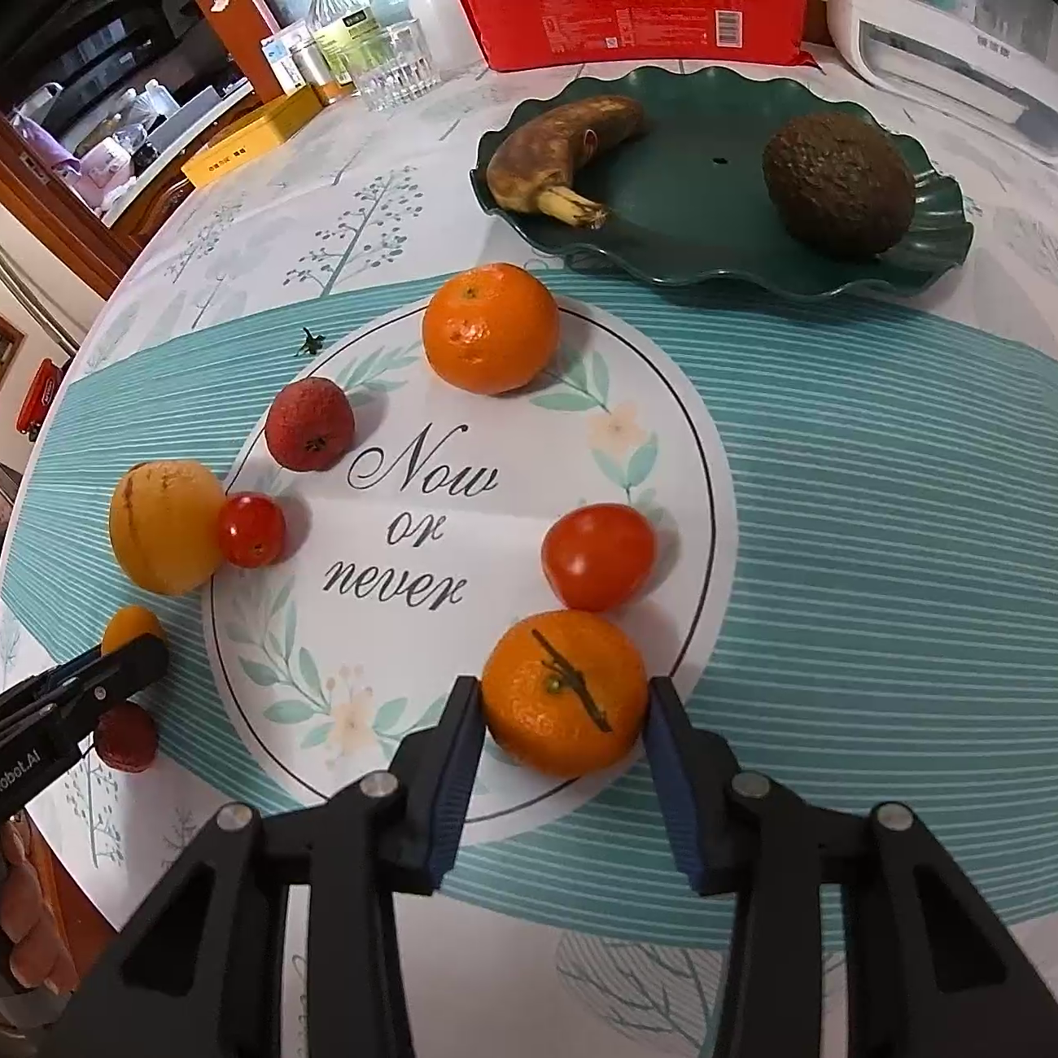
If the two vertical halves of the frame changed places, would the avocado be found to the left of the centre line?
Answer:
Yes.
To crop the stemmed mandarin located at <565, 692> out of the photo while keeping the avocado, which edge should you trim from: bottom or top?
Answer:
Bottom.
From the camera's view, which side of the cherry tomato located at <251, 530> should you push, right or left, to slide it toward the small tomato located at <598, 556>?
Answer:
Left.
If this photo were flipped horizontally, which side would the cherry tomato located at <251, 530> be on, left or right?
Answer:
Right.
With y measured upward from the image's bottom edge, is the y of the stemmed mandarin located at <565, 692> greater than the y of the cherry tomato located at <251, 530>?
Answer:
No.
